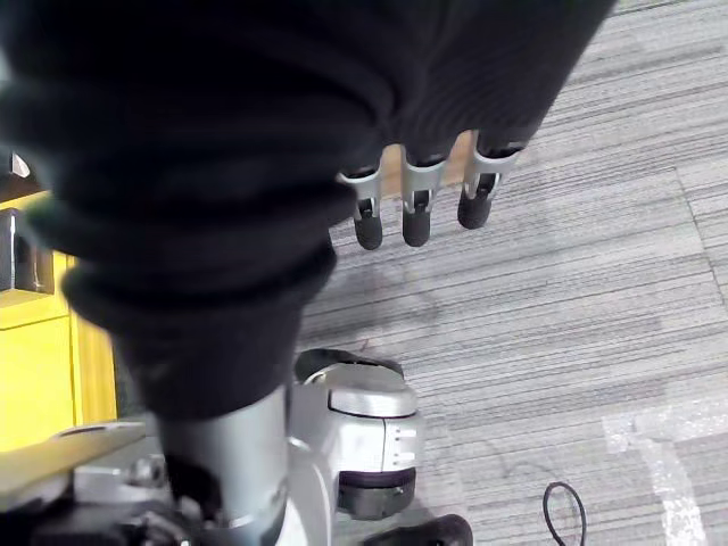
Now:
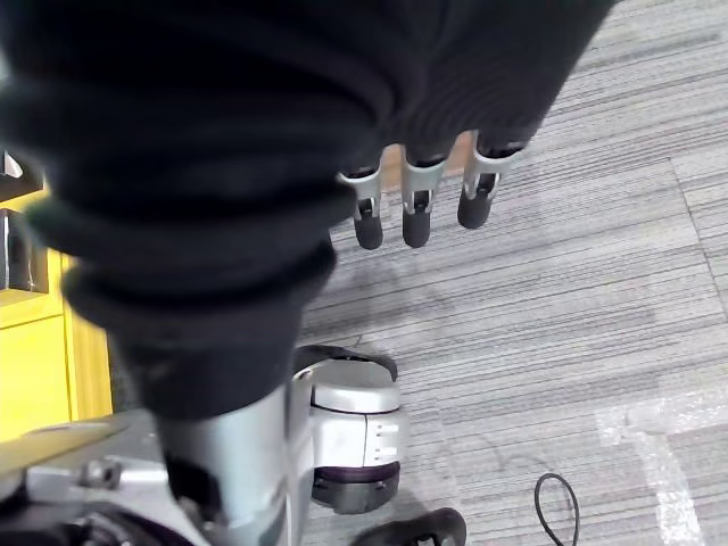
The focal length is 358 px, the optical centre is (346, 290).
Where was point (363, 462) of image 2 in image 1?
[382, 467]
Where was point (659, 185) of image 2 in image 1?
[665, 194]
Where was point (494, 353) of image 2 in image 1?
[501, 358]
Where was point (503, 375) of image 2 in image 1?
[510, 381]
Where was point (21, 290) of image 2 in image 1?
[26, 291]
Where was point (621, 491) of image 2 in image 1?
[628, 499]
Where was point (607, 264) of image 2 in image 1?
[614, 271]
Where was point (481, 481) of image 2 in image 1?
[488, 488]
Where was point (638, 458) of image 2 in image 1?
[645, 466]
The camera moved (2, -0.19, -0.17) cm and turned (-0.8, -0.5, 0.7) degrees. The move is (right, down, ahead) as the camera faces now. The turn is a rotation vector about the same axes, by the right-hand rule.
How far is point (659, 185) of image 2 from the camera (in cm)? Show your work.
In image 1: (665, 194)
Lens distortion: small
With the camera's turn undone = (665, 194) rotated by (0.8, 0.5, -0.7) degrees = (671, 184)
Disparity in x = 671 - 659 = 12 px
Pixels from centre = 671 - 346 = 325 px
Depth = (focal length * move right - pixels from centre * move ahead) / disparity = (358 * 2 - 325 * (-0.17)) / 12 = (716 - (-55.25)) / 12 = 771.25 / 12 = 64.3 cm
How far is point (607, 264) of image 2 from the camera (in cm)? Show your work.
In image 1: (614, 271)
Lens distortion: small
With the camera's turn undone = (614, 271) rotated by (0.8, 0.5, -0.7) degrees = (619, 263)
Disparity in x = 619 - 607 = 12 px
Pixels from centre = 619 - 346 = 273 px
Depth = (focal length * move right - pixels from centre * move ahead) / disparity = (358 * 2 - 273 * (-0.17)) / 12 = (716 - (-46.41)) / 12 = 762.41 / 12 = 63.5 cm
